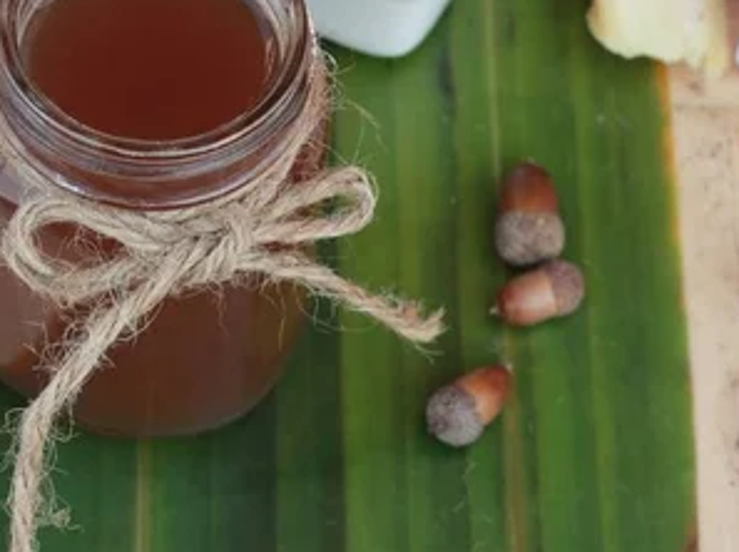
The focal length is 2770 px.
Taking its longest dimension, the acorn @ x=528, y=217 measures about 25 mm.
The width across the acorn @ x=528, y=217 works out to 16 mm.
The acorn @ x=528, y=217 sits 680 mm from the camera.
